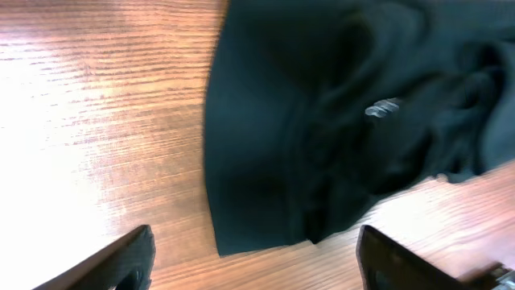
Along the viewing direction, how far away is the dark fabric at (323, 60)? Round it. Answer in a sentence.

The estimated depth of the dark fabric at (323, 60) from the camera is 19 centimetres.

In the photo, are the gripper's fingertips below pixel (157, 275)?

No.

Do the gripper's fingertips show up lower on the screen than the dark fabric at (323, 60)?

Yes.

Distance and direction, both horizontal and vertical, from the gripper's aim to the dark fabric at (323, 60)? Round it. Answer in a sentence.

Before approaching the dark fabric at (323, 60), the arm must first move 5 centimetres right and 4 centimetres up.

